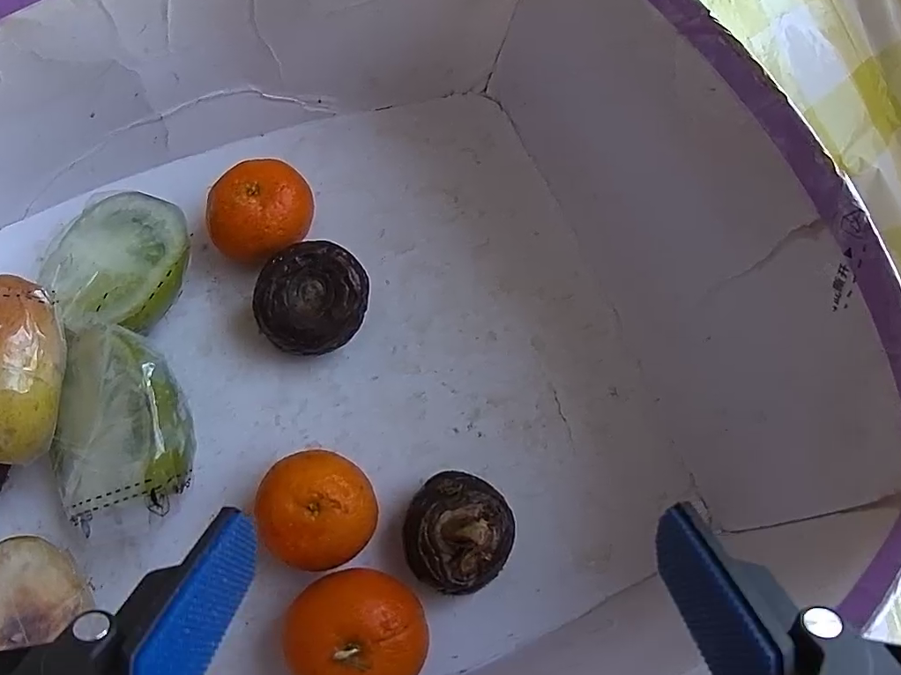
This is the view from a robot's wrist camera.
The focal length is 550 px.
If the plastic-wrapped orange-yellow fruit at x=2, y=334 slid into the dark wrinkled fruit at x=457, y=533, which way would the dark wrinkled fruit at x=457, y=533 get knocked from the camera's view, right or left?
Right
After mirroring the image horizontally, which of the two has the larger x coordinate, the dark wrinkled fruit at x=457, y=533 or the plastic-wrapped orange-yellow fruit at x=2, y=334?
The plastic-wrapped orange-yellow fruit
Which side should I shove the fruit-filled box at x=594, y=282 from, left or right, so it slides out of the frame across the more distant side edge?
Right
